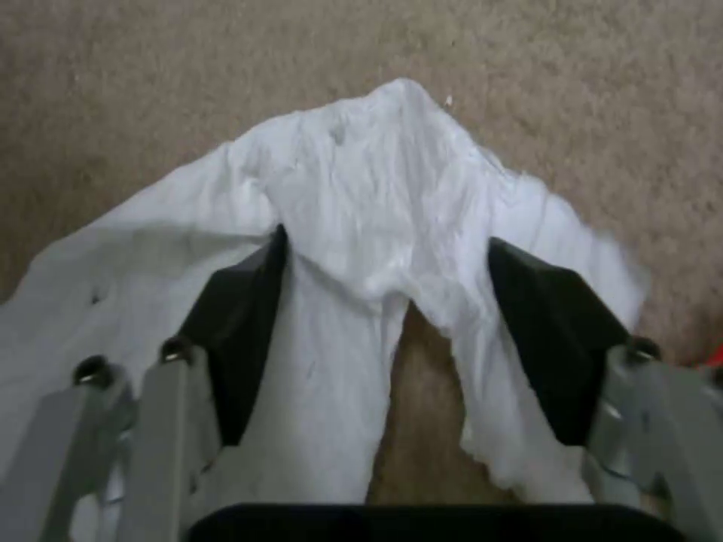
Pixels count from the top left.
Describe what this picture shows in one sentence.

A gripper with two black-tipped fingers is over a crumpled piece of thin white material lying on a brownish, carpet-like surface.

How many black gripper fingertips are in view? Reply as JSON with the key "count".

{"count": 2}

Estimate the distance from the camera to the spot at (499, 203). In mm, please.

135mm.

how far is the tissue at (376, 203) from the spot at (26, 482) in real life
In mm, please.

101mm.

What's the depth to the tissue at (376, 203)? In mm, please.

128mm.

